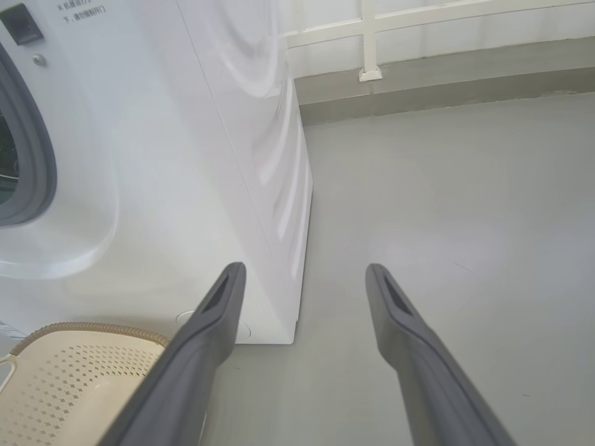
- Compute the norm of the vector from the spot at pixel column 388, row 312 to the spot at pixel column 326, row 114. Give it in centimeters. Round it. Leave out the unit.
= 103
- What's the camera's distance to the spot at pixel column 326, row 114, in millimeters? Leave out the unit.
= 1035
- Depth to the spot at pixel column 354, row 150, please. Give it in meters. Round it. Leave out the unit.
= 0.90
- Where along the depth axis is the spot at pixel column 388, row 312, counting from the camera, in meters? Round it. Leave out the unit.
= 0.08
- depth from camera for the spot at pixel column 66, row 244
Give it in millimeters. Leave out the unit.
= 361
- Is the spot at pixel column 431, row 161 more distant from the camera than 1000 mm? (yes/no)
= No.
